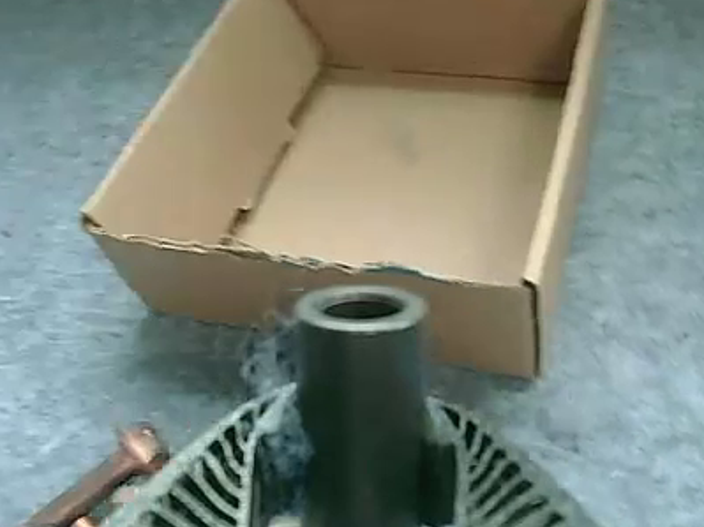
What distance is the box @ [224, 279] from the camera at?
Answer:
Its depth is about 0.264 metres.
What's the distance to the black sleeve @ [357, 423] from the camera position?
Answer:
It's about 0.105 metres away.
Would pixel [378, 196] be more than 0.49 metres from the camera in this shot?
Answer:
No.
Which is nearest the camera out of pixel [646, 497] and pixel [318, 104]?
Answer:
Pixel [646, 497], it seems.
